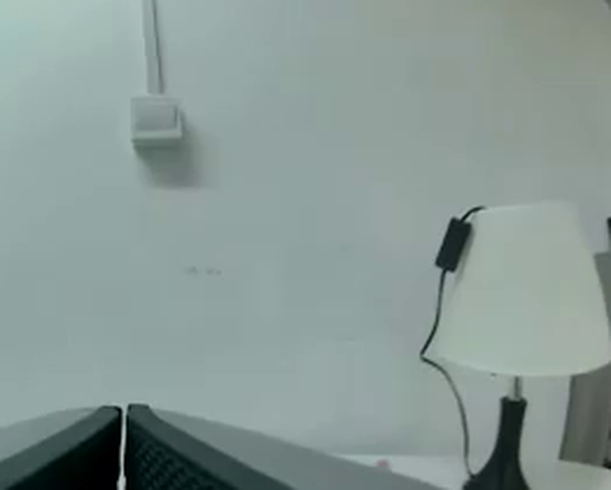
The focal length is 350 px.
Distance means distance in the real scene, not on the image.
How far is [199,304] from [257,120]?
34.9 centimetres

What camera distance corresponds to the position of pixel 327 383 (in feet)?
2.106

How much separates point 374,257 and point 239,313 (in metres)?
0.271

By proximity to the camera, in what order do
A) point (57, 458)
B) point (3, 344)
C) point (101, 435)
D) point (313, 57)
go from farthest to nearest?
point (313, 57) > point (3, 344) > point (101, 435) > point (57, 458)

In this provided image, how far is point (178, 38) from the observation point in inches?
23.68

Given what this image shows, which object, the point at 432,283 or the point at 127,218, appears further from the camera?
the point at 432,283

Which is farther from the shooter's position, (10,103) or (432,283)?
(432,283)

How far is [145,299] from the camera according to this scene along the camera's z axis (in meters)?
0.535

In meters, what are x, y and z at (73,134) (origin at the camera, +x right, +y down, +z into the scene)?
(-0.390, -0.204, 0.508)

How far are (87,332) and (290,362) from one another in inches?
13.90

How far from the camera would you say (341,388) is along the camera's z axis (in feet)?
2.138

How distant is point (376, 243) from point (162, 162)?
16.45 inches

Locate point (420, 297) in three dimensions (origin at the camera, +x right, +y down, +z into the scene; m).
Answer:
(0.223, 0.098, 0.728)

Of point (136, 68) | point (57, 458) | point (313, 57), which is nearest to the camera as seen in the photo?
point (57, 458)

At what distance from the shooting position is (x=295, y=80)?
26.75 inches

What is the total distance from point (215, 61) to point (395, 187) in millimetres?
418

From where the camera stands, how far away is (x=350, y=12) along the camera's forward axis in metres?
0.758

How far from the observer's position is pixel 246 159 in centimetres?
62.4

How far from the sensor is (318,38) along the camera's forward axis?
2.344 feet

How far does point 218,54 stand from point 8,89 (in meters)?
0.422

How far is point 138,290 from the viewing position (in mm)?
532

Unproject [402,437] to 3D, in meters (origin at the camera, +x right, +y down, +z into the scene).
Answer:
(0.210, 0.362, 0.693)
